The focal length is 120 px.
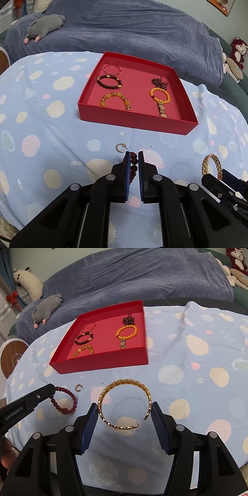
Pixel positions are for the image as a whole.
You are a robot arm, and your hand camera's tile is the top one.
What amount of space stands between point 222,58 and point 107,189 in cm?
168.1

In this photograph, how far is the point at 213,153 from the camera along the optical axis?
0.764 ft

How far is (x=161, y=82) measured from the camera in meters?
0.36

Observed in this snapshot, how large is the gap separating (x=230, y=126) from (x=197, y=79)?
0.947ft

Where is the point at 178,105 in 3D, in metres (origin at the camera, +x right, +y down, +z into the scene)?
(0.151, -0.053, 0.298)

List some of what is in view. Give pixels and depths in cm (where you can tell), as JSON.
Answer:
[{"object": "matt red card tray", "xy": [134, 120], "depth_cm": 21.2}, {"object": "small hoop earring", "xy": [120, 148]}]

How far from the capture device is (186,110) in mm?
258

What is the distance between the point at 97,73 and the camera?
0.29m

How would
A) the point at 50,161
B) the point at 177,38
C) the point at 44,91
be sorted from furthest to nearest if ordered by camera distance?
1. the point at 177,38
2. the point at 44,91
3. the point at 50,161

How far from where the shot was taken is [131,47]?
723 millimetres

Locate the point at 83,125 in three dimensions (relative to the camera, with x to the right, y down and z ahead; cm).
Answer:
(-7.9, 0.2, 21.7)

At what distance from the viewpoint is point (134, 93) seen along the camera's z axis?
0.30 meters

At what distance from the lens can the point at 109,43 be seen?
2.276 ft

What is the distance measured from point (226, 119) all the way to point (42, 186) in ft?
1.93

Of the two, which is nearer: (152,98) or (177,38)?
(152,98)

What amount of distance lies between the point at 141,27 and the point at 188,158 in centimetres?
120.2

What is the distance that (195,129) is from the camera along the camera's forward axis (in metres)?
0.26

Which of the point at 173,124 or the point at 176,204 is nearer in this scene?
the point at 176,204
